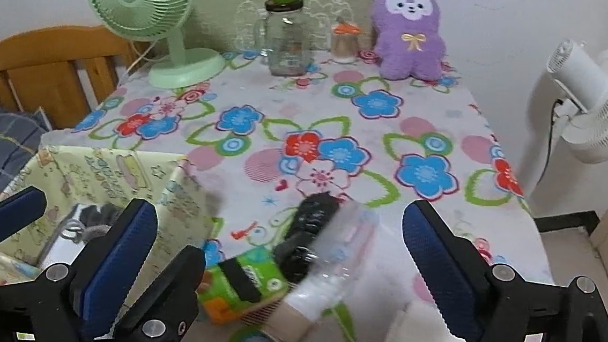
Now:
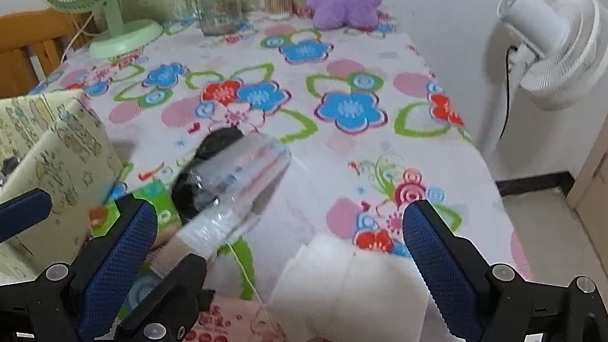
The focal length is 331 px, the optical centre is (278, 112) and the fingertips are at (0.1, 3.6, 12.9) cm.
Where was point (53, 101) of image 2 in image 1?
[147, 160]
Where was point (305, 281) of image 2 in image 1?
out of view
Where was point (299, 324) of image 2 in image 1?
out of view
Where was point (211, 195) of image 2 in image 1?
[325, 270]
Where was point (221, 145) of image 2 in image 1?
[322, 215]
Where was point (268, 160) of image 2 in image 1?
[366, 231]
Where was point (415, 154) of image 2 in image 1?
[483, 222]
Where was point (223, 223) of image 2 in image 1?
[328, 290]
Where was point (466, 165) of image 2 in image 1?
[524, 234]
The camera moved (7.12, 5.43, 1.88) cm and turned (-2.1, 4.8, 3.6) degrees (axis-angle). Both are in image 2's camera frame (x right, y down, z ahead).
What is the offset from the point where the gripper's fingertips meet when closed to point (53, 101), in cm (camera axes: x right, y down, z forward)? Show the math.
In image 1: (147, 160)
Lens distortion: too large to triangulate
Depth by eye ≈ 26.4 cm
Right of the camera ≈ -21.6 cm
Down from the camera ≈ -1.1 cm
Offset = (right, down, depth) - fingertips = (-21.6, -1.1, 26.4) - (0.1, 3.6, 12.9) = (-21.7, -4.7, 13.5) cm
Between the fingers? no
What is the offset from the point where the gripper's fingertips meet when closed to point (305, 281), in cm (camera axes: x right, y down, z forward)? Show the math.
In image 1: out of view, so can't triangulate
Depth by eye ≈ 17.2 cm
Right of the camera ≈ 1.5 cm
Down from the camera ≈ 9.7 cm
Offset = (right, down, depth) - fingertips = (1.5, 9.7, 17.2) - (0.1, 3.6, 12.9) = (1.4, 6.1, 4.3) cm
Between the fingers? no
